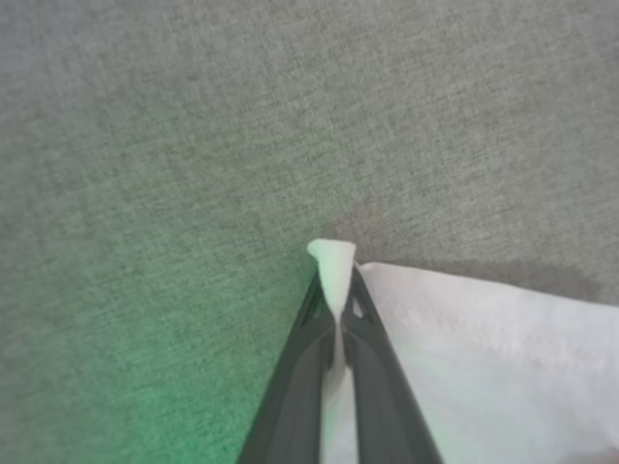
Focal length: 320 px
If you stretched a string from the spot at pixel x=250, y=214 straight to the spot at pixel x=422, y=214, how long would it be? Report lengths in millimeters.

53 millimeters

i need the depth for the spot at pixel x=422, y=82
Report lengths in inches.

3.6 inches

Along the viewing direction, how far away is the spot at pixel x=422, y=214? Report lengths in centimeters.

9.7 centimeters

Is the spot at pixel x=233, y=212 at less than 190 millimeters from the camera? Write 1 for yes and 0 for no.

1

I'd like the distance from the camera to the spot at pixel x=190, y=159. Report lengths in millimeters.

96 millimeters

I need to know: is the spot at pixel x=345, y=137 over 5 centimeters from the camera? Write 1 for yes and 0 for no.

1

